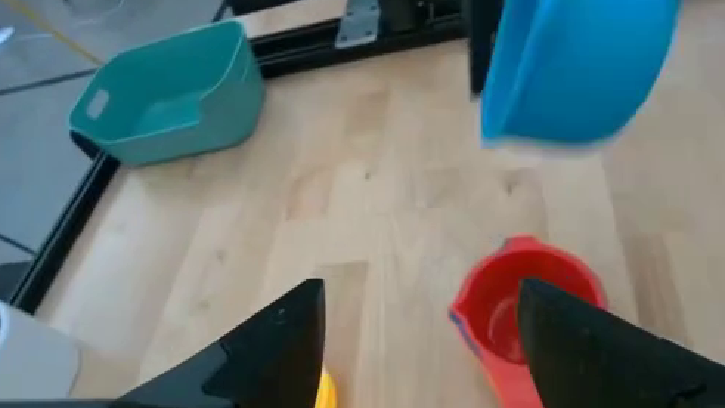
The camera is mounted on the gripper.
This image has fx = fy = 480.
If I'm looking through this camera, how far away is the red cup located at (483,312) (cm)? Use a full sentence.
The red cup located at (483,312) is at a depth of 29.8 centimetres.
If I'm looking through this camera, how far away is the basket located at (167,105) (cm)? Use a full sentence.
The basket located at (167,105) is at a depth of 62.8 centimetres.
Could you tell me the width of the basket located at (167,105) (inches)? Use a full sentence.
The basket located at (167,105) is approximately 8.3 inches in width.
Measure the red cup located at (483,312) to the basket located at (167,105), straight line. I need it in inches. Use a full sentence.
The basket located at (167,105) lies at a distance from the red cup located at (483,312) of about 20.5 inches.
